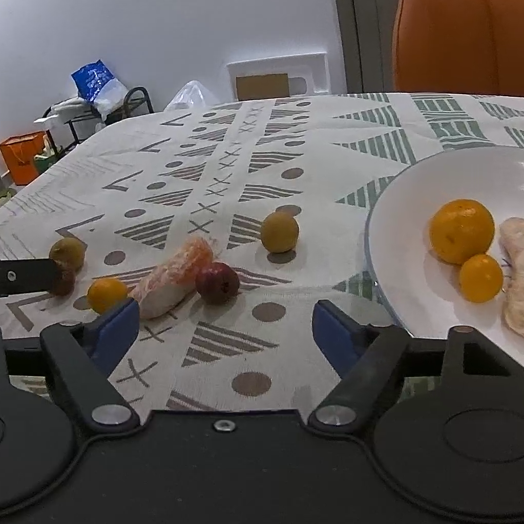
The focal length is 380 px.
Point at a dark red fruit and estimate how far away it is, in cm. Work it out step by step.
Position in the image: (217, 283)
Edge pixels: (200, 294), (234, 271)
Size in pixels = √((234 − 200)² + (294 − 271)²) = 41 px
Real size ≈ 2.4 cm
Depth = focal length × real size / size in pixels = 380 × 2.4 / 41 = 22.2 cm
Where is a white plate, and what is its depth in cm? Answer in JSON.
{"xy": [405, 273], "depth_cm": 17.9}
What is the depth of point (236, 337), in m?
0.199
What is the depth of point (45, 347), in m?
0.078
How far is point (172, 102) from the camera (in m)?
1.689
